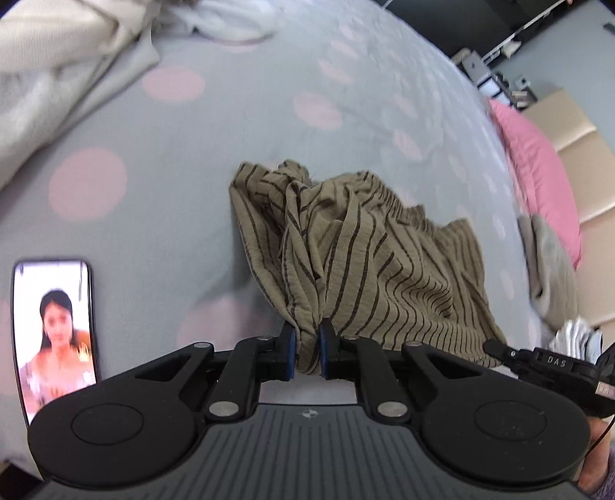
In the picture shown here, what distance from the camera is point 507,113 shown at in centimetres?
95.0

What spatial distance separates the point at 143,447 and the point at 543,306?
0.82 meters

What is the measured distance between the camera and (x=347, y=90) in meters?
0.41

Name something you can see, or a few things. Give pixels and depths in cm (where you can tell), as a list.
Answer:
- phone (54, 331)
- dotted bedspread (269, 115): 29.4 cm
- striped garment (346, 262)

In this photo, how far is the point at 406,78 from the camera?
23.86 inches

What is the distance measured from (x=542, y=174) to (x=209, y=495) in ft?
4.05

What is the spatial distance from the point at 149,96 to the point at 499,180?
0.90 metres

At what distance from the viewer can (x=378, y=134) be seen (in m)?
0.40

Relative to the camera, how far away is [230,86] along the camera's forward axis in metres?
0.28

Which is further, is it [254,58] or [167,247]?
[254,58]

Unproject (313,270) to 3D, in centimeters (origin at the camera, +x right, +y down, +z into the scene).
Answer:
(0.1, 0.7, 17.6)

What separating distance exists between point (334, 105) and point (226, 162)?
0.21 metres

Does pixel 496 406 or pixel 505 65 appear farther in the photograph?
pixel 505 65

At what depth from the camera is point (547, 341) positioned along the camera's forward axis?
0.59m

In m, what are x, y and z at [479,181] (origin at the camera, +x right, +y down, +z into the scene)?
(0.414, -0.191, 0.600)

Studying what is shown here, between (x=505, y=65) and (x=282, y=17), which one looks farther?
(x=505, y=65)

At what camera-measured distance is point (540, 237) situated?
24.04 inches

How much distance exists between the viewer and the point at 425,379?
72mm
